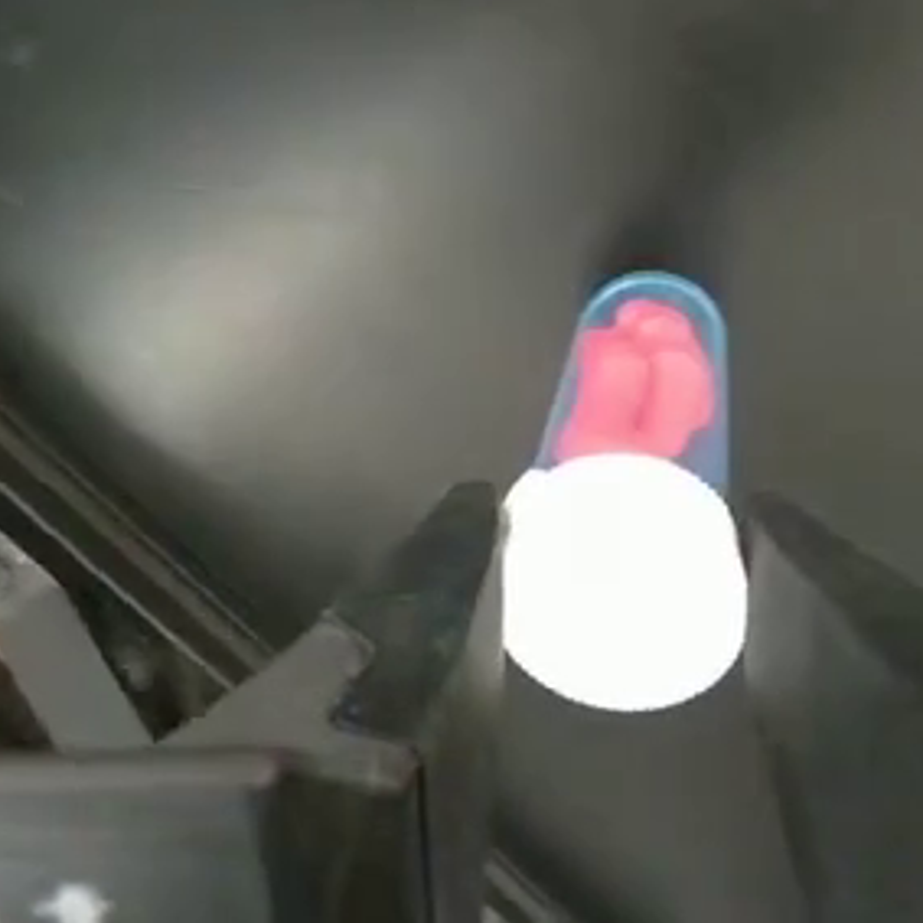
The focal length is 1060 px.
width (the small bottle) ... 0.021 metres
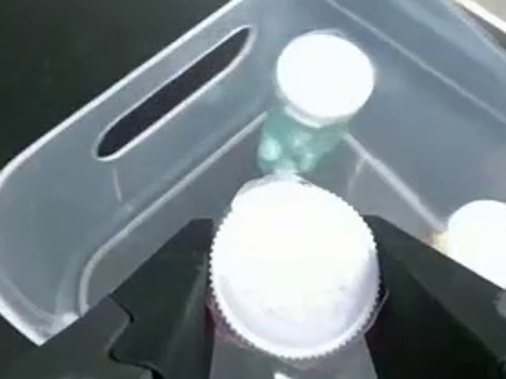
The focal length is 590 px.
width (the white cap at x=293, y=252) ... 0.025 metres
